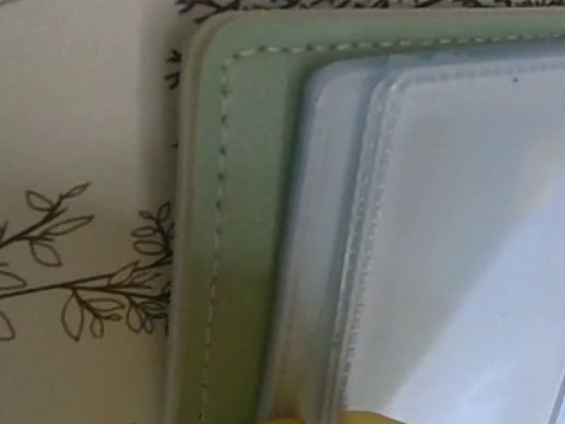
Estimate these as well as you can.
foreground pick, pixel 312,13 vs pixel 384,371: Pixel 312,13.
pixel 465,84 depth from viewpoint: 0.082 meters.
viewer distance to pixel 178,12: 0.069 meters.
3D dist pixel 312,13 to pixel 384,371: 0.048 meters.
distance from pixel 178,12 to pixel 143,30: 0.004 meters.
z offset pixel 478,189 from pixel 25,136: 0.025 meters.
